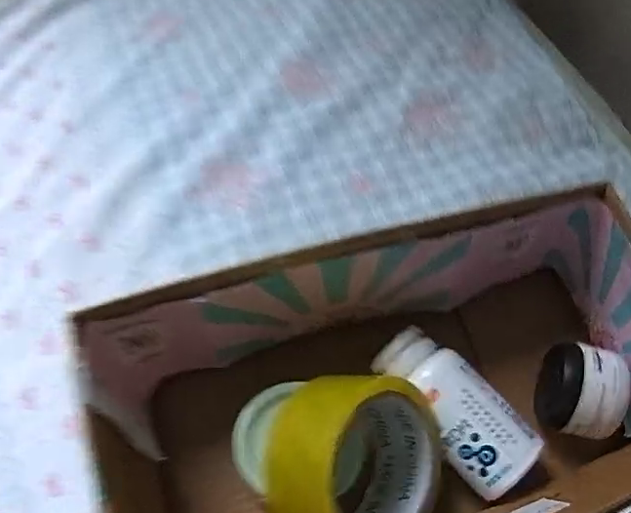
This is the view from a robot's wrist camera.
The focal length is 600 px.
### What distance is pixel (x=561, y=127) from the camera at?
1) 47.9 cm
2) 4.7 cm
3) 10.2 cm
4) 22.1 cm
1

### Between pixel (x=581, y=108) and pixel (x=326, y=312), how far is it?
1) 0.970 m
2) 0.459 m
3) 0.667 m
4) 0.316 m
4

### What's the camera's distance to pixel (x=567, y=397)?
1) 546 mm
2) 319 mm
2

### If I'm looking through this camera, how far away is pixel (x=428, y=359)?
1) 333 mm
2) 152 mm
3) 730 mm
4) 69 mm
1

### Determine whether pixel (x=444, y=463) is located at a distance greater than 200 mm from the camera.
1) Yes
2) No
1

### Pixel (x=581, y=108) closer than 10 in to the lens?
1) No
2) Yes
1

